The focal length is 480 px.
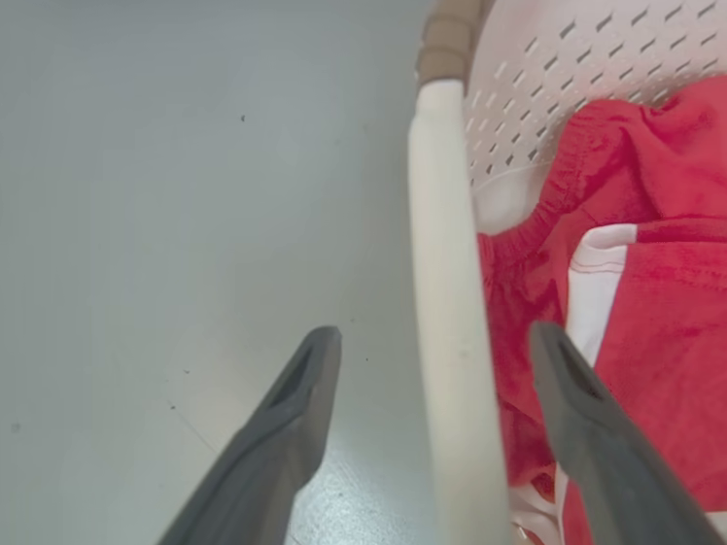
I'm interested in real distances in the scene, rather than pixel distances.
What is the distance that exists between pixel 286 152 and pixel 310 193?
2.4cm

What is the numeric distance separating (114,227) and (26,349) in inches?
2.68

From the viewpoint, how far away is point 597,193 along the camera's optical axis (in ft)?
0.55

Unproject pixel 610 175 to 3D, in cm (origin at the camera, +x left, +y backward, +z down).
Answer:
(-9.4, -16.8, -3.8)

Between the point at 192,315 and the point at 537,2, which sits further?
the point at 192,315

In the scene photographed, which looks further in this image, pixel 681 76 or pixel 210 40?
pixel 210 40

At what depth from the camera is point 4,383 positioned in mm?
239

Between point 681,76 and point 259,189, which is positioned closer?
point 681,76

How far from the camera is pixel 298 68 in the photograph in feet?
0.78

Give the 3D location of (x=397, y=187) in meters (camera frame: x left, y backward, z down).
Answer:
(-0.016, -0.228, -0.041)

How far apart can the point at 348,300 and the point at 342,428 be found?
0.06m

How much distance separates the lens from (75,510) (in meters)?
0.23

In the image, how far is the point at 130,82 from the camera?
0.25m

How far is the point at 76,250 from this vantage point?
0.797 ft

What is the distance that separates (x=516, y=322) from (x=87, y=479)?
0.673 ft

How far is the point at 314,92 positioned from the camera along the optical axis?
237mm

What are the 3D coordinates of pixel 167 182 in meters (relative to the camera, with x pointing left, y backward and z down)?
(0.093, -0.241, -0.044)

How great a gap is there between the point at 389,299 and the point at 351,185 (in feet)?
0.19

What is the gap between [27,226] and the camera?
0.25 meters

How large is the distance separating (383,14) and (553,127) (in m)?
0.11

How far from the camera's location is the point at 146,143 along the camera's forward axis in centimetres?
24.4
